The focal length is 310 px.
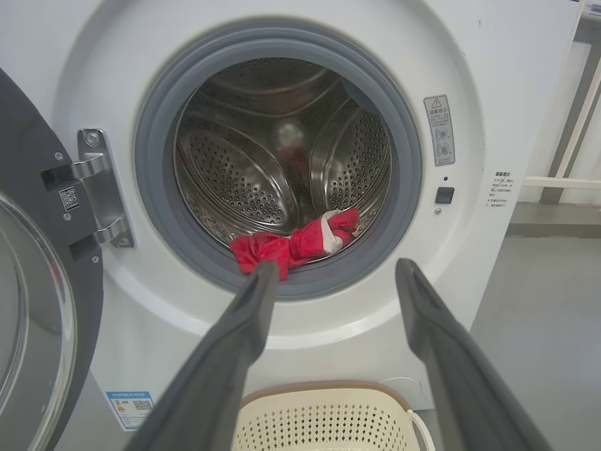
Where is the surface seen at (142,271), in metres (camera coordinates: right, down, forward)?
(-0.205, 0.061, 0.418)

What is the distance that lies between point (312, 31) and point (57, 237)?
31.0 cm

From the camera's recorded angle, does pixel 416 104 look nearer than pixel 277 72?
Yes

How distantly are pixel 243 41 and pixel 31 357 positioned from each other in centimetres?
33.7

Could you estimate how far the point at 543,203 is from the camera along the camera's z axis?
147.7 cm

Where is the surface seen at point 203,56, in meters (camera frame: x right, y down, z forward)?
(-0.094, -0.165, 0.315)

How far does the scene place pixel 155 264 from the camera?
41.4cm

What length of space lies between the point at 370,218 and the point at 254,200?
1.218 feet

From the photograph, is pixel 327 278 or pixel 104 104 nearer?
pixel 104 104

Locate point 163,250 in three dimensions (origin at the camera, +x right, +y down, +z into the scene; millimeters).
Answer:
(-172, 32, 407)

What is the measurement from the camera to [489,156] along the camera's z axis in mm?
339

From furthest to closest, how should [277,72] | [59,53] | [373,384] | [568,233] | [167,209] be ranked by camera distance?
[568,233], [277,72], [373,384], [167,209], [59,53]

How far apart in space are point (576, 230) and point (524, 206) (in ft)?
0.823

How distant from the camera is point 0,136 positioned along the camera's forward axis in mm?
250

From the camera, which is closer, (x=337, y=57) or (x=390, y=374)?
(x=337, y=57)

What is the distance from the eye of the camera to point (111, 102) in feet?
1.092

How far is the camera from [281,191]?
2.450ft

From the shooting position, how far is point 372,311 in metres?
0.456

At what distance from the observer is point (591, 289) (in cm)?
93.0

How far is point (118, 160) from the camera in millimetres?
358

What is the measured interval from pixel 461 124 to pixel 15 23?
0.443 m

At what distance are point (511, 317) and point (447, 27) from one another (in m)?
0.867

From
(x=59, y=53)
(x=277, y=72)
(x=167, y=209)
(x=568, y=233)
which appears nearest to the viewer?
(x=59, y=53)
